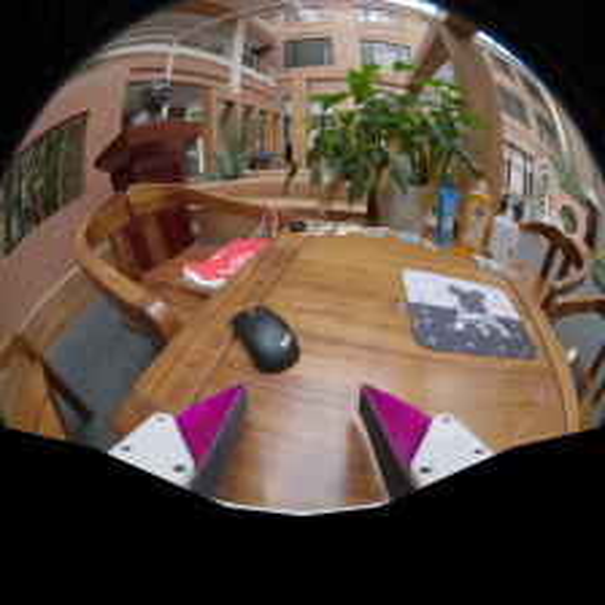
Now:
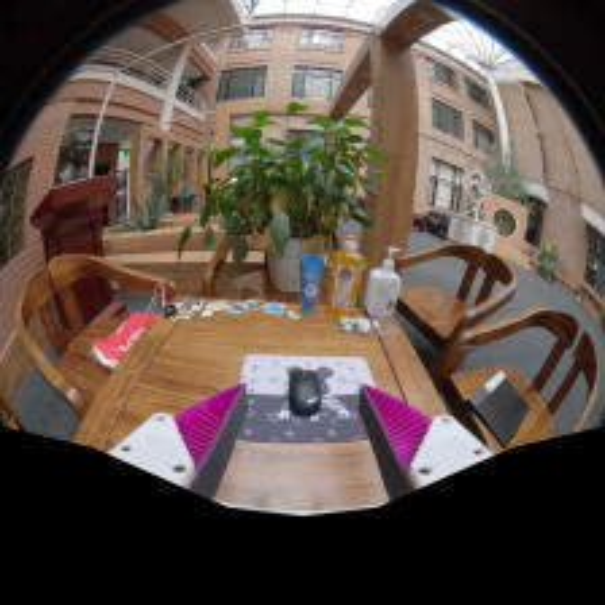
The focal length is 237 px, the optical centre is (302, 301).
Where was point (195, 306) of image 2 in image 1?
[325, 227]
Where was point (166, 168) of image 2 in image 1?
[241, 128]
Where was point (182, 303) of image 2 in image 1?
[310, 222]
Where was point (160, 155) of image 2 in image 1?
[234, 115]
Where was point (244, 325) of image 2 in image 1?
[386, 246]
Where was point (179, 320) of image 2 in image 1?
[310, 235]
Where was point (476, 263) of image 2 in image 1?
[556, 244]
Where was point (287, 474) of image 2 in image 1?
[478, 386]
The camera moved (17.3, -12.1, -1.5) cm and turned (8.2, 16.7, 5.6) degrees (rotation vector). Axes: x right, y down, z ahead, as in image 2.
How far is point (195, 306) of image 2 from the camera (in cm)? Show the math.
In image 1: (325, 227)
Lens distortion: too large to triangulate
Estimated depth ≈ 63.4 cm
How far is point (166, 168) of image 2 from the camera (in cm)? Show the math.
In image 1: (241, 128)
Lens distortion: too large to triangulate
Estimated depth ≈ 458.3 cm
